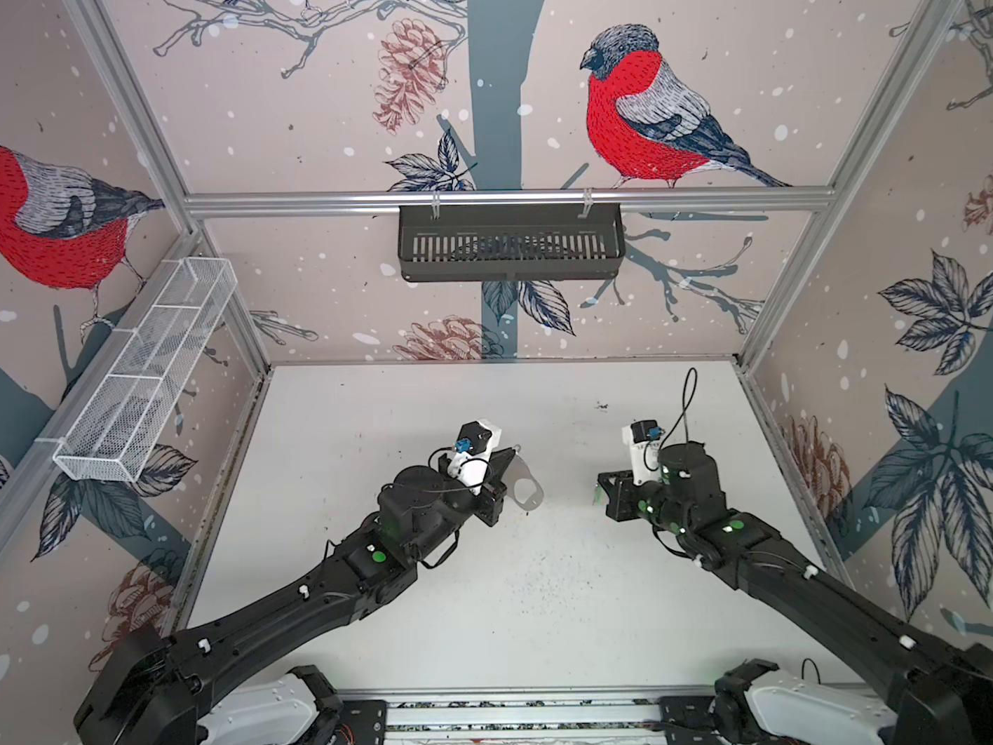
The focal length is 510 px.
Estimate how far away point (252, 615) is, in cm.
48.0
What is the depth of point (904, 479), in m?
0.798
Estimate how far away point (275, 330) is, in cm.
123.4
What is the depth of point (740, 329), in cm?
122.5
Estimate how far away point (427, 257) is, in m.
0.963
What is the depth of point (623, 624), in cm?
85.2
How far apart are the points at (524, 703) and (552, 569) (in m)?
0.218
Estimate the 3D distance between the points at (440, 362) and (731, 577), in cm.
86.6
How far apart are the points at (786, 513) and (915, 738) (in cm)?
63.5
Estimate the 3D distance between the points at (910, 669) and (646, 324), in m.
0.899
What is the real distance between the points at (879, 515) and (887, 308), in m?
0.344
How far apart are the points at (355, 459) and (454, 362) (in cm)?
36.9
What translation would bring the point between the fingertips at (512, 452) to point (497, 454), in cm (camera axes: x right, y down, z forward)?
-2.3, 0.0, -2.8
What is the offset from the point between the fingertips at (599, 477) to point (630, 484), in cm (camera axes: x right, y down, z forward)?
1.9, -0.5, -10.4
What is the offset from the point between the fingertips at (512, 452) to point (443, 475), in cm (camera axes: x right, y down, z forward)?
-9.8, 3.0, -3.3
